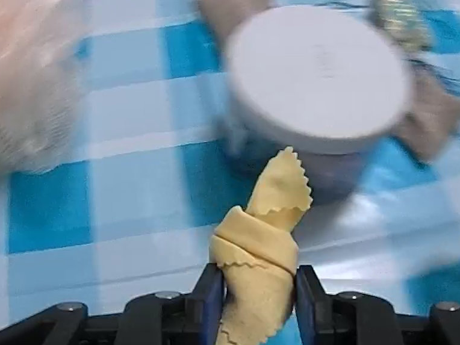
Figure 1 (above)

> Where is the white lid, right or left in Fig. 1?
right
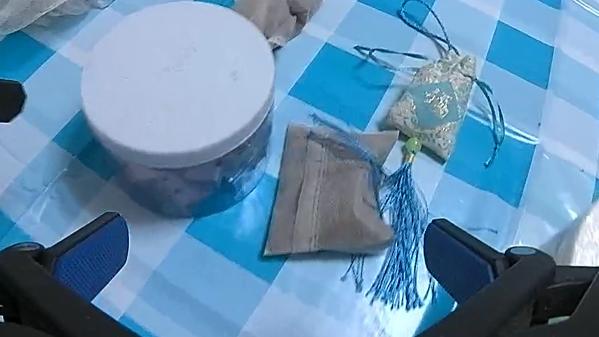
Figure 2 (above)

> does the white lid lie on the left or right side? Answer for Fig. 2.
left
